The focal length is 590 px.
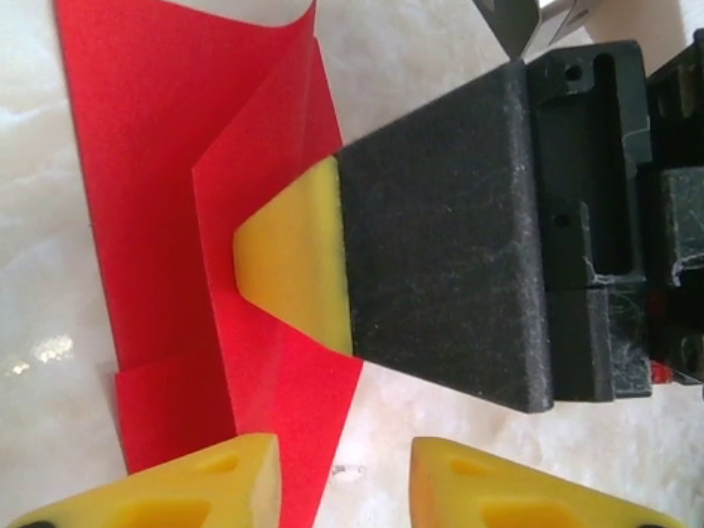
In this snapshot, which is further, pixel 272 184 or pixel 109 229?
pixel 272 184

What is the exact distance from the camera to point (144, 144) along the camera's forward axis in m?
0.15

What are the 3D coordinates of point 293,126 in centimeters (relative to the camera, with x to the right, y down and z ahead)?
(-1.9, -4.4, 18.9)

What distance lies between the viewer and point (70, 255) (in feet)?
0.43

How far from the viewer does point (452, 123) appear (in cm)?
9.7

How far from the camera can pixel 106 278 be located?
13.6cm

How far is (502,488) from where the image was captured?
7.4cm

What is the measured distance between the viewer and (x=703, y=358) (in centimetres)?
9.4

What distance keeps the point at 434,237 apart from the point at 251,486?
4.9 centimetres

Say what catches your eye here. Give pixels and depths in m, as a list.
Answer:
- paper [159, 154]: 0.152 m

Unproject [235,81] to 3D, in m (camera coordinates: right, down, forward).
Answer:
(-0.035, -0.055, 0.176)

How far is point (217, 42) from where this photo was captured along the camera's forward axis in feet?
0.57

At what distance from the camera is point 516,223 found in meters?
0.09

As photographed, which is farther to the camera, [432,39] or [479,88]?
[432,39]

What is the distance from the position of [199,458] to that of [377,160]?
5.8 centimetres

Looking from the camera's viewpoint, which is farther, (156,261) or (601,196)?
(156,261)

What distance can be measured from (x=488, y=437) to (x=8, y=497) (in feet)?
0.56

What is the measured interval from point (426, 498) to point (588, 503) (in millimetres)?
21
